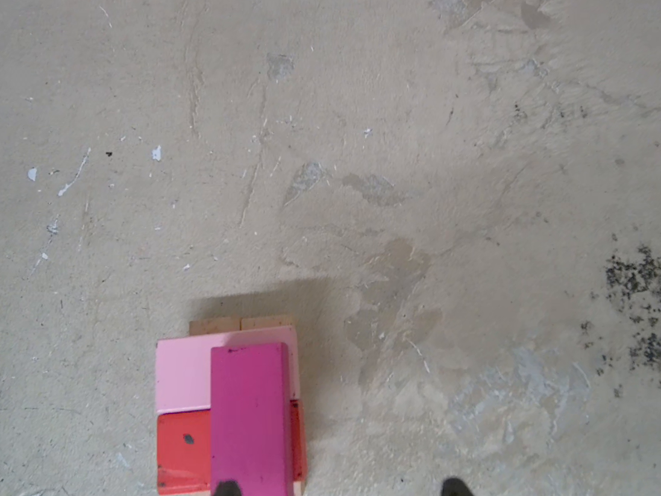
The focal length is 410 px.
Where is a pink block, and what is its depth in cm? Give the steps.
Position in the image: (249, 369)
Edges: (211, 434), (290, 431)
Size in the image = sqrt((290 - 211)^2 + (434 - 431)^2) = 79 px
True size: about 3.0 cm
Distance = focal length * true size / size in the image = 410 * 3.0 / 79 = 15.6 cm
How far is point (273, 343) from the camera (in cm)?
17.4
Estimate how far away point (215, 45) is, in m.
0.247
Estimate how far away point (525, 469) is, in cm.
18.8
